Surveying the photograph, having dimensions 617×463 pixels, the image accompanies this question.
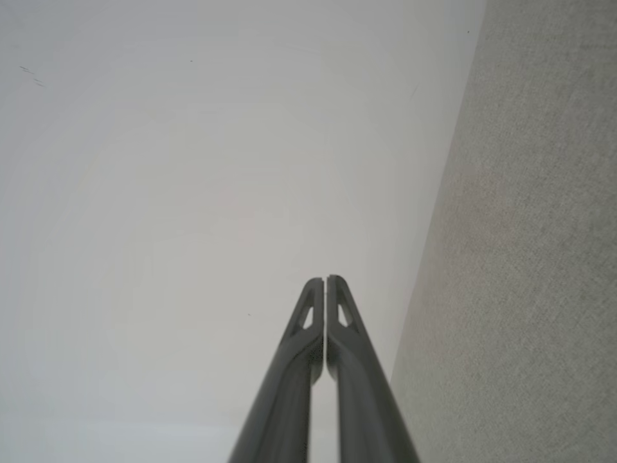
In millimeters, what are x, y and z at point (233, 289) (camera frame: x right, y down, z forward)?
(-151, 119, 655)

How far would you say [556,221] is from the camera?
0.18m

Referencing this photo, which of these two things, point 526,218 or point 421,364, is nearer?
point 526,218

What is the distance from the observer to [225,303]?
671mm

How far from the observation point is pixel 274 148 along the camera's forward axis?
1.726 feet

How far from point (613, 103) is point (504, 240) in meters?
0.11

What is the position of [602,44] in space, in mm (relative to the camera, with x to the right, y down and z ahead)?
(149, -95, 151)

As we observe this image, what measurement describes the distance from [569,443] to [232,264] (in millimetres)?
549

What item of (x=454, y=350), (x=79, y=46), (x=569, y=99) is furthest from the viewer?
(x=79, y=46)

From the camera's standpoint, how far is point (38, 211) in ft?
1.83

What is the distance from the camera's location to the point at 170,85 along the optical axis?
47.9 cm

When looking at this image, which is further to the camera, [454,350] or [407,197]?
[407,197]

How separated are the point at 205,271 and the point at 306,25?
18.14 inches

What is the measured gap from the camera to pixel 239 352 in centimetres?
73.8

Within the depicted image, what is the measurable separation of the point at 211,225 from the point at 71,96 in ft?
0.93

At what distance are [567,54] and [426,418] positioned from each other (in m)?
0.39

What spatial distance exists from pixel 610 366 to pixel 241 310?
61.7cm

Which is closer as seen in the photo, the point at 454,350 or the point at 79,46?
the point at 454,350

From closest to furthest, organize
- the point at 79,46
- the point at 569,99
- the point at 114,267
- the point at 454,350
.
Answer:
the point at 569,99 → the point at 454,350 → the point at 79,46 → the point at 114,267

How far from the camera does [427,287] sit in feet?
1.30

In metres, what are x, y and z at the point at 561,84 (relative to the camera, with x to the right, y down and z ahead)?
(0.149, -0.087, 0.179)

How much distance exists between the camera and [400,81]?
485 millimetres

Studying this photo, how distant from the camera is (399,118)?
509 millimetres
